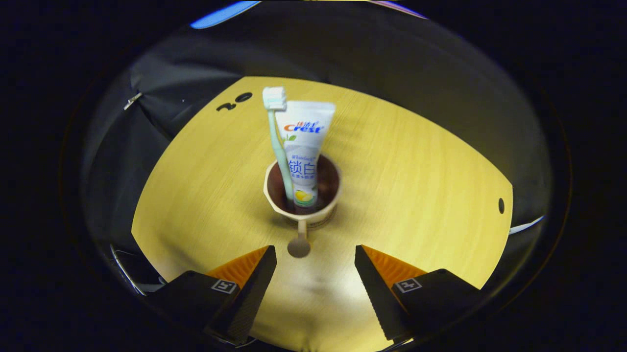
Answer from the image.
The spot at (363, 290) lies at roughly 18.8 cm from the camera.
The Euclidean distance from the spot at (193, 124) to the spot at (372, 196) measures 53.0 cm.
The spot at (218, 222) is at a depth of 24.3 cm.
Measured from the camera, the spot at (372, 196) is 25.0 cm away.
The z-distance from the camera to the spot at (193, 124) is 35.2 cm.
